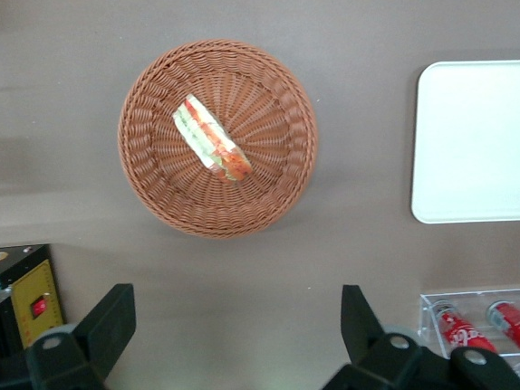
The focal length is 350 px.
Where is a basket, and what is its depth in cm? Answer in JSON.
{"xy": [156, 191], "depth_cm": 54.9}
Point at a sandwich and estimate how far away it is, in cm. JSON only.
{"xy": [212, 138], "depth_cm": 47.2}
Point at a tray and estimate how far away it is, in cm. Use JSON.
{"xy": [486, 141], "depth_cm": 57.6}
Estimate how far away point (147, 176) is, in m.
0.55
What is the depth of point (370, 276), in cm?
62.2
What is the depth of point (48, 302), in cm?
57.5
